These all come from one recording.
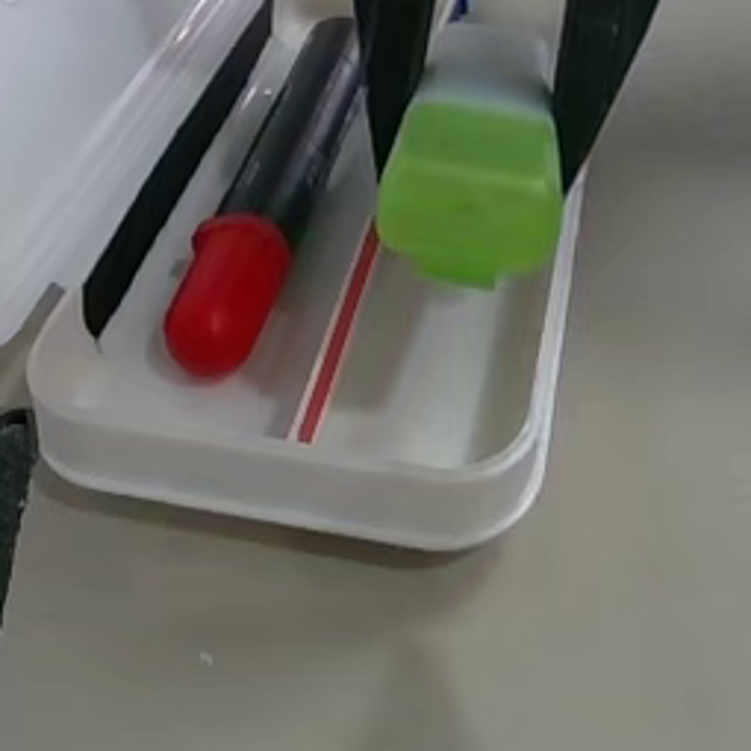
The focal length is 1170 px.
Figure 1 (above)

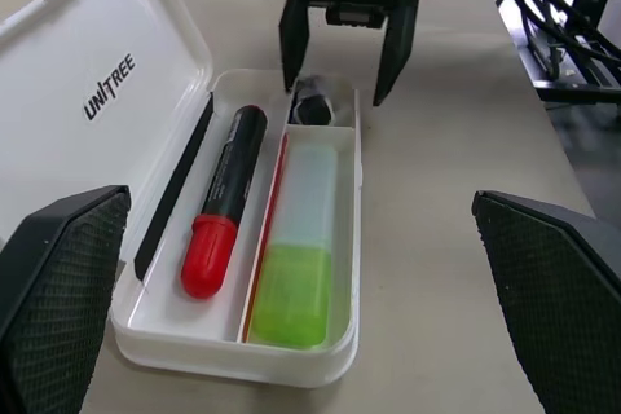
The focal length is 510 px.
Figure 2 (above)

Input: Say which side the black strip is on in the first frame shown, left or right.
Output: left
